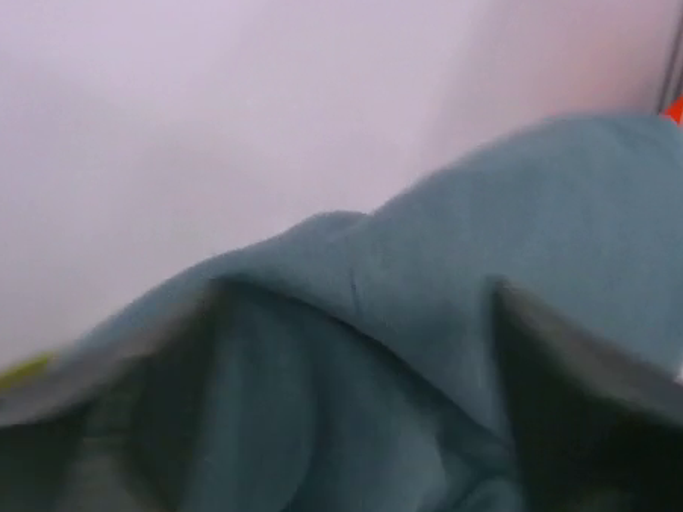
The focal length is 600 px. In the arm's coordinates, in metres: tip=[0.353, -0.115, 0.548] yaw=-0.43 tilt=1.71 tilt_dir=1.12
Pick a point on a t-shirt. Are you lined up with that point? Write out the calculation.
T-shirt: at (471, 294)
Spot straight below the gripper: (351, 294)
Gap right in the picture ≈ 0.029 m
Gap up in the picture ≈ 0.003 m
Picture right, in the arm's axes = (cos(yaw), sin(yaw)) = (cos(-0.43), sin(-0.43)) = (0.909, -0.417)
Picture up, in the arm's axes = (-sin(yaw), cos(yaw)) = (0.417, 0.909)
Move = gap right × picture right + gap up × picture up = 0.029 × (0.909, -0.417) + 0.003 × (0.417, 0.909) = (0.028, -0.009) m
Goal = tip + move = (0.353, -0.115) + (0.028, -0.009) = (0.381, -0.124) m
Distance to move = √(0.028² + (-0.009)²) = 0.029 m
Lined up (within 0.02 m)? 0.029 ≥ 0.02, so no
